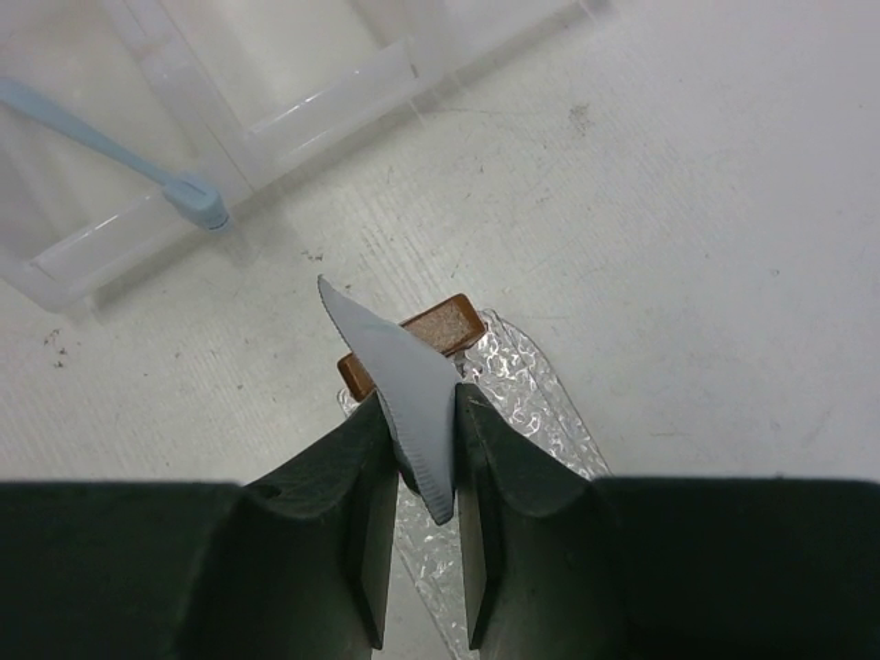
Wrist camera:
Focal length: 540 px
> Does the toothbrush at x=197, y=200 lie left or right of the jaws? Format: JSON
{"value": "left"}
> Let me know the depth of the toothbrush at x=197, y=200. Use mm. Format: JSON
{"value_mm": 250}
